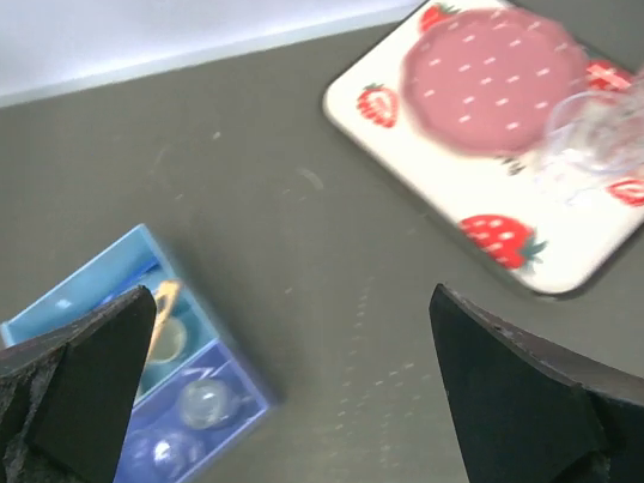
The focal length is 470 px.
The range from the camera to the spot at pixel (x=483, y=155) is 52 cm.
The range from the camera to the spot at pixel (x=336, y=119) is 55 cm.
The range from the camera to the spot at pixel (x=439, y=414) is 44 cm.
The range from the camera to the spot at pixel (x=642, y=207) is 47 cm.
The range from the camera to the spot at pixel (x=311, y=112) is 57 cm.
